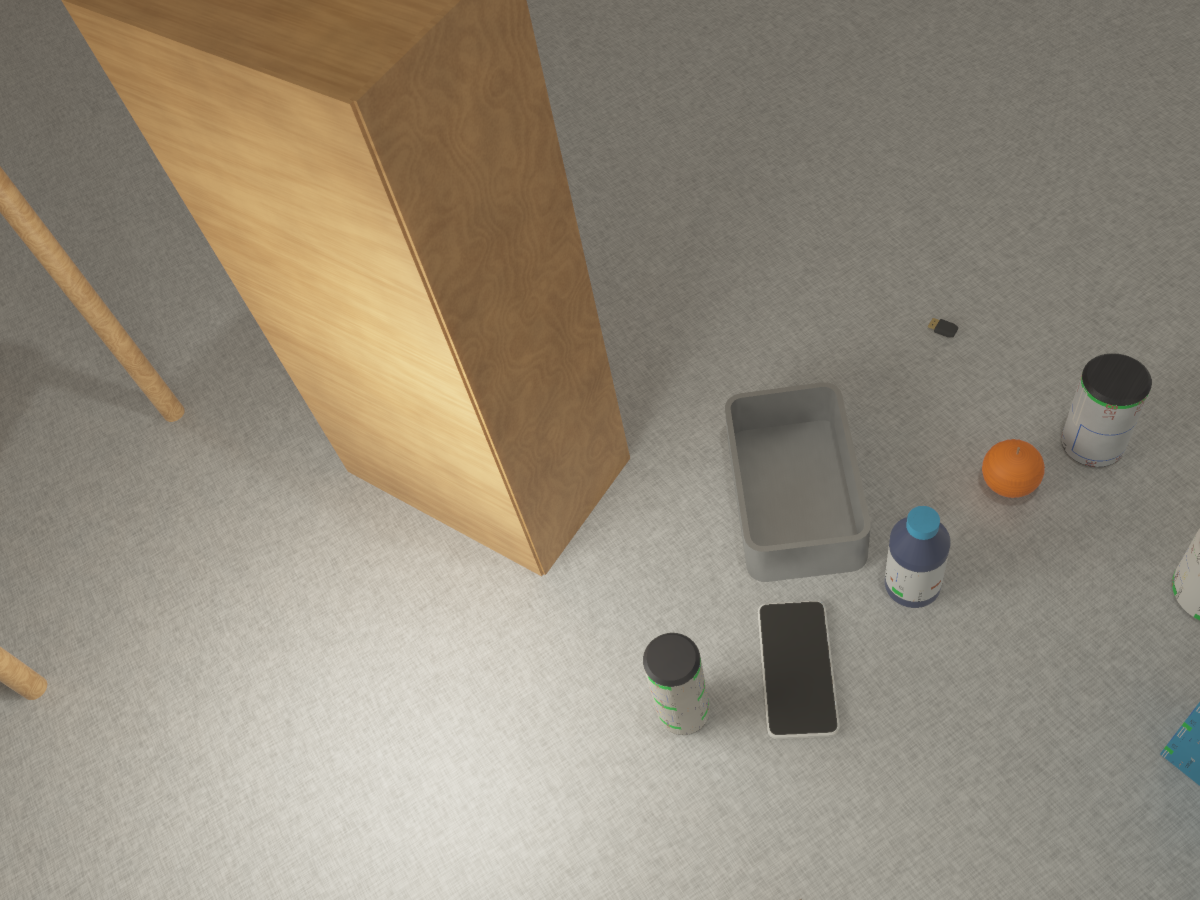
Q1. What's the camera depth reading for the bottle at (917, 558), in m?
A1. 1.1

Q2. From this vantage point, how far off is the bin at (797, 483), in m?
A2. 1.3

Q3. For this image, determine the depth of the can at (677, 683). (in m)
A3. 1.0

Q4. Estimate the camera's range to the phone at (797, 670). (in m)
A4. 1.2

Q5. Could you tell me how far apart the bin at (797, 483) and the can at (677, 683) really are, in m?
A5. 0.3

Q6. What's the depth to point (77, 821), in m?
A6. 1.2

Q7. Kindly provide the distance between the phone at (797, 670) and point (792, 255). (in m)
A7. 0.6

